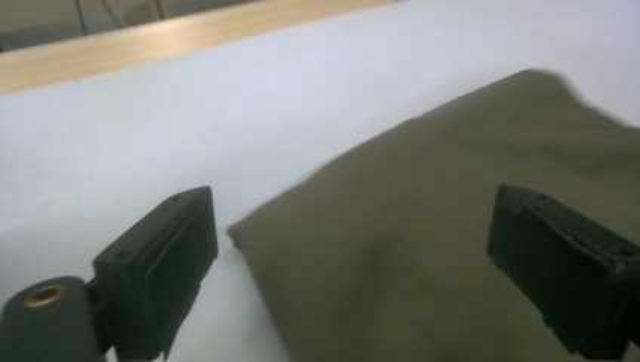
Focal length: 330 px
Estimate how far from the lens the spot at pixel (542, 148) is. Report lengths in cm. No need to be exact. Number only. 20
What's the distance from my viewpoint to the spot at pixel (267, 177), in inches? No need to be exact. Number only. 7
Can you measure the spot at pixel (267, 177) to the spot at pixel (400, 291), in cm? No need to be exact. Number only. 10
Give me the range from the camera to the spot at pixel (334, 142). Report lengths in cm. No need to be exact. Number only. 21
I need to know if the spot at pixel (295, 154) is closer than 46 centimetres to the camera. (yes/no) Yes
